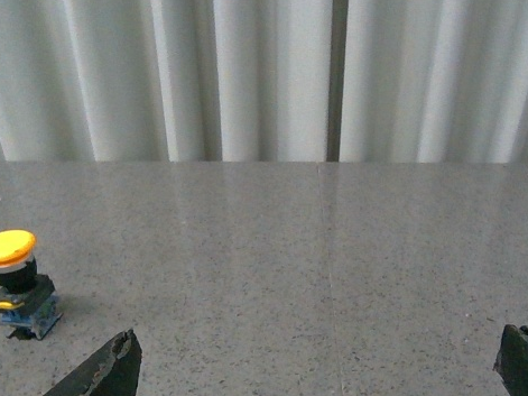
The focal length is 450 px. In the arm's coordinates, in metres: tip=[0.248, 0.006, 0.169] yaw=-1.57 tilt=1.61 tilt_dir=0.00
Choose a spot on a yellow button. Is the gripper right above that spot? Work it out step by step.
Yellow button: at (16, 283)
Spot straight below the gripper: below the image
Error right in the image ≈ -0.191 m
Error up in the image ≈ 0.186 m
Image right, in the arm's axes = (cos(yaw), sin(yaw)) = (cos(-1.57), sin(-1.57)) = (0.001, -1.000)
Image up, in the arm's axes = (-sin(yaw), cos(yaw)) = (1.000, 0.001)
Move = error right * image right + error up * image up = -0.191 * (0.001, -1.000) + 0.186 * (1.000, 0.001) = (0.186, 0.191) m
Goal = tip + move = (0.248, 0.006) + (0.186, 0.191) = (0.434, 0.197) m
Length of the move = sqrt(0.186^2 + 0.191^2) = 0.267 m
Lined up (within 0.02 m)? 0.267 >= 0.02, so no
